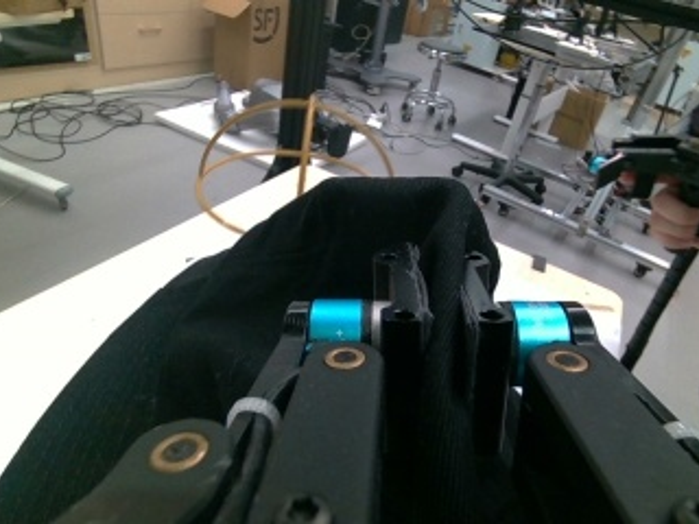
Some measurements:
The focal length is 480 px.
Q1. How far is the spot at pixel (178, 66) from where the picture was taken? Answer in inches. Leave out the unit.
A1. 117.0

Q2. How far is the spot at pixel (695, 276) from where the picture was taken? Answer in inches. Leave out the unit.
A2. 81.1

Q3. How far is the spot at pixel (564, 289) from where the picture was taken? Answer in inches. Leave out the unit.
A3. 27.3

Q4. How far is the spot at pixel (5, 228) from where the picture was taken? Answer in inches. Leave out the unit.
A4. 61.9

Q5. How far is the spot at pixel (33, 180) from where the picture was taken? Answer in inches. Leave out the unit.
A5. 66.3

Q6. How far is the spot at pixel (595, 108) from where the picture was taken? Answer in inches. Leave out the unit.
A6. 123.6

